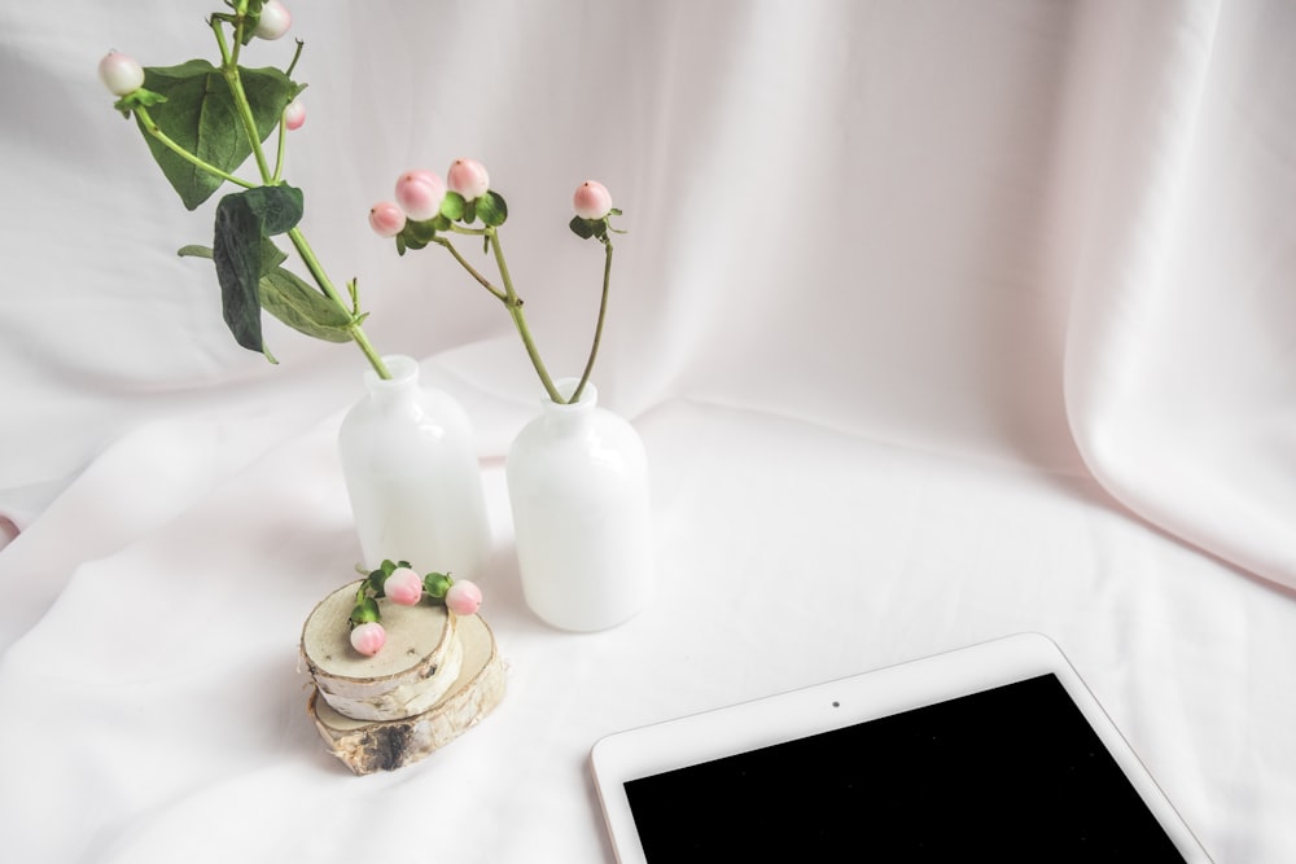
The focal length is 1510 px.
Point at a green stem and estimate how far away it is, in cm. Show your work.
Pixel: (274, 179)
Endpoints: (211, 21), (385, 378)
Apparent span = √((385 - 211)² + (378 - 21)²) = 397 px
Actual span ≈ 14.7 cm
Depth = focal length · actual span / apparent span = 1510 · 14.7 / 397 = 55.9 cm
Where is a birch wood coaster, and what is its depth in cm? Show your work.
Pixel: (428, 724)
Endpoints: (335, 755), (503, 665)
Apparent span = √((503 - 335)² + (755 - 665)²) = 191 px
Actual span ≈ 7.3 cm
Depth = focal length · actual span / apparent span = 1510 · 7.3 / 191 = 57.7 cm
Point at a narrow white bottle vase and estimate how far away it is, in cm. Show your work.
Pixel: (581, 513)
Endpoints: (568, 378), (591, 630)
Apparent span = √((591 - 568)² + (630 - 378)²) = 253 px
Actual span ≈ 10.1 cm
Depth = focal length · actual span / apparent span = 1510 · 10.1 / 253 = 60.3 cm
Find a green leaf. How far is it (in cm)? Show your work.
Pixel: (290, 295)
Endpoints: (184, 246), (350, 337)
Apparent span = √((350 - 184)² + (337 - 246)²) = 189 px
Actual span ≈ 7.2 cm
Depth = focal length · actual span / apparent span = 1510 · 7.2 / 189 = 57.5 cm
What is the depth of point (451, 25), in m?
0.703
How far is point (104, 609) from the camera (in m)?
0.648
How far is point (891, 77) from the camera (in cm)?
69.7
